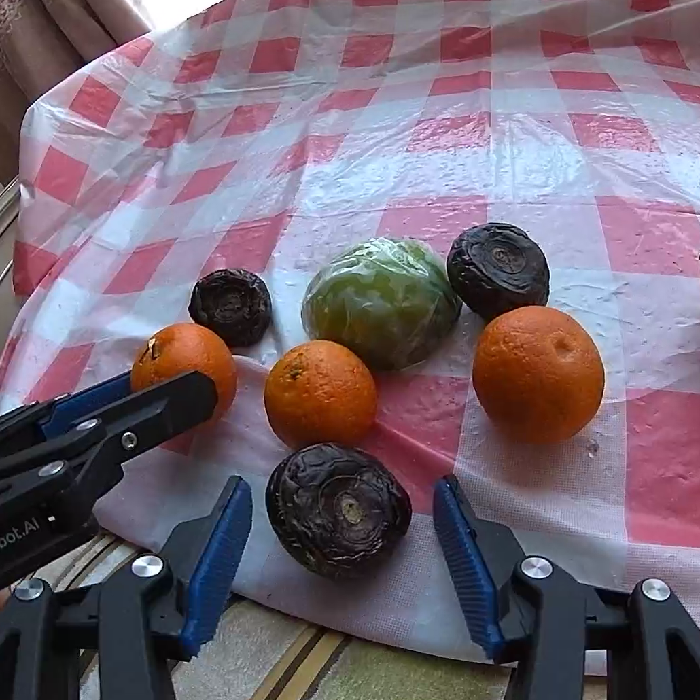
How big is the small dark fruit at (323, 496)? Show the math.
True span ≈ 4.0 cm
Opposite edges: (285, 458), (386, 559)
Span in the image = √((386 − 285)² + (559 − 458)²) = 143 px
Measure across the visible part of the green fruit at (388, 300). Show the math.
True span ≈ 5.2 cm
Opposite edges: (323, 268), (449, 331)
Span in the image = √((449 − 323)² + (331 − 268)²) = 141 px
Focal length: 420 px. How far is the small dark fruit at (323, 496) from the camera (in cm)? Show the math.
Depth = focal length × true span / span in the image = 420 × 4.0 / 143 = 11.7 cm
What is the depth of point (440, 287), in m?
0.147
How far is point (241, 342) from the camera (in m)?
0.189
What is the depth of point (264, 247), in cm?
23.5
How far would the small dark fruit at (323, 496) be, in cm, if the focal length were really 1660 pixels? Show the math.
Depth = focal length × true span / span in the image = 1660 × 4.0 / 143 = 46.4 cm
